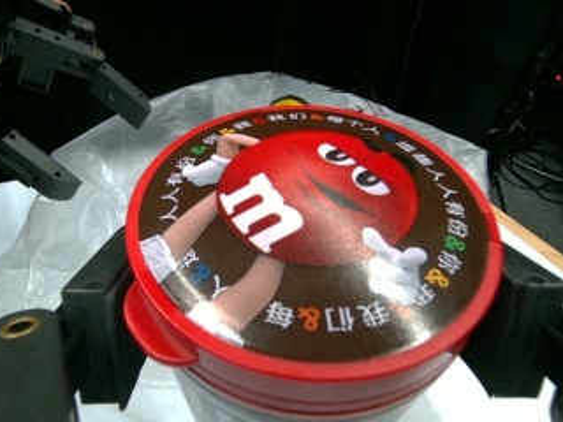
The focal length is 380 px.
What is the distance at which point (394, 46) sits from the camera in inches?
52.41

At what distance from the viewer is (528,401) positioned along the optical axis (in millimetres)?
275

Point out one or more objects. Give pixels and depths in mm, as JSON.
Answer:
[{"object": "red lid", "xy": [310, 255], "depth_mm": 66}]

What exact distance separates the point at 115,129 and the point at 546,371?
340 millimetres

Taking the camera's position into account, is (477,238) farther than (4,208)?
No

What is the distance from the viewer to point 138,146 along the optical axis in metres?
0.34

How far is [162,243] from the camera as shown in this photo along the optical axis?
6.7cm

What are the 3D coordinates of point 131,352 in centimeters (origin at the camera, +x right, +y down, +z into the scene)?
(-2.9, 2.7, 7.1)

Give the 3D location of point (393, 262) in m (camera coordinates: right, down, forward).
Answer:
(0.019, 0.009, 0.067)

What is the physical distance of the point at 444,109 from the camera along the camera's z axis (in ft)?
4.75

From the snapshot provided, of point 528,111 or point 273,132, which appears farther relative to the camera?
point 528,111

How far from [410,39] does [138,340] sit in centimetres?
146.2

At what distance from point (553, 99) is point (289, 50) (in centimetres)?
124.3

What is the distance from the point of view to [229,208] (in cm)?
7.3

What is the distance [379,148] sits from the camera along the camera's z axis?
90 mm

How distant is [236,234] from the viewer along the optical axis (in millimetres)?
69

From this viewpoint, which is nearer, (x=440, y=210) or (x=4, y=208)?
(x=440, y=210)

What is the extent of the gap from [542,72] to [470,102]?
0.48 metres
